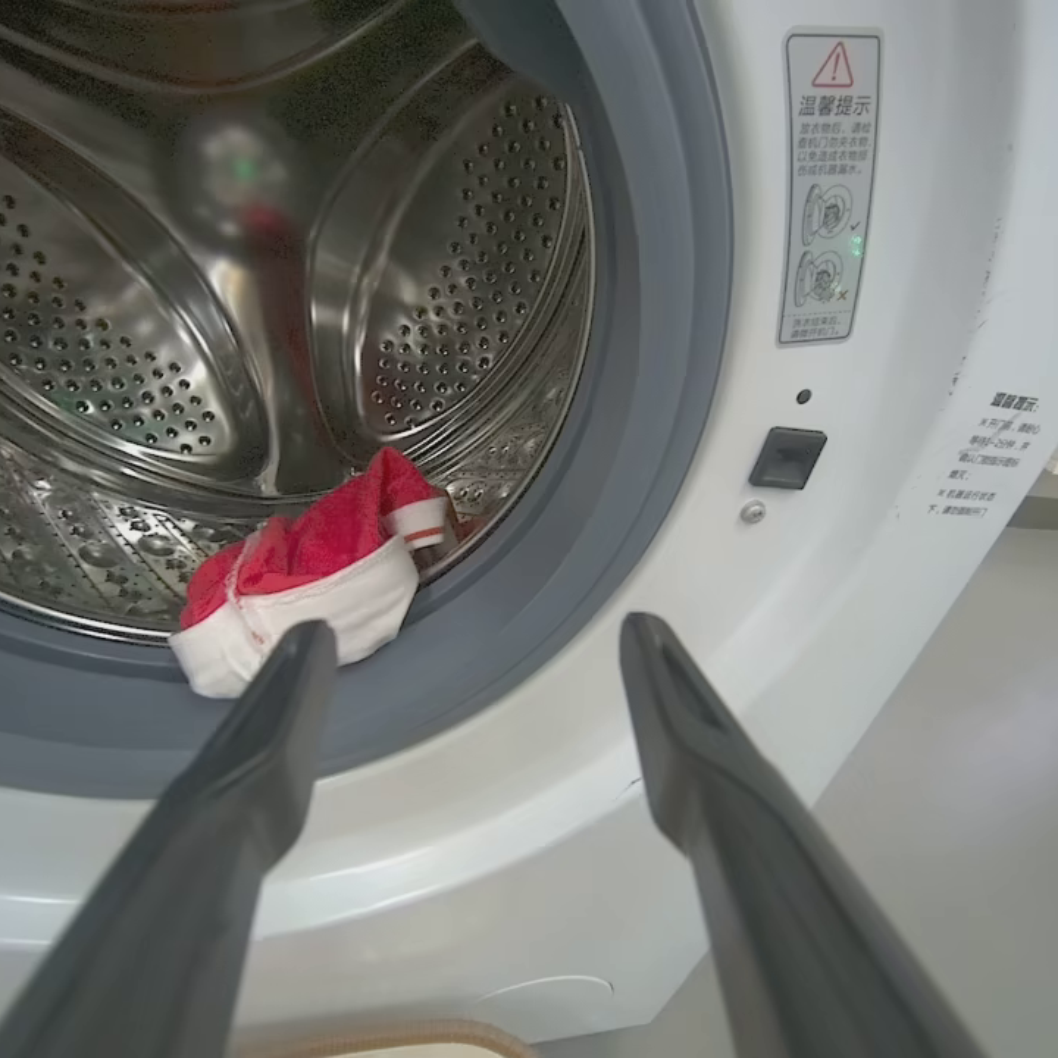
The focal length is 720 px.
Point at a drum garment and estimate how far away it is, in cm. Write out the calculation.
Position in the image: (309, 567)
Opposite edges: (184, 672), (451, 505)
Apparent span = √((451 − 184)² + (672 − 505)²) = 315 px
Real span ≈ 13.4 cm
Depth = focal length × real span / apparent span = 720 × 13.4 / 315 = 30.6 cm
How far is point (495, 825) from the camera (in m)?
0.327
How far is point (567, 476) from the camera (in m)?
0.259
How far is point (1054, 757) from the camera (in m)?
0.833
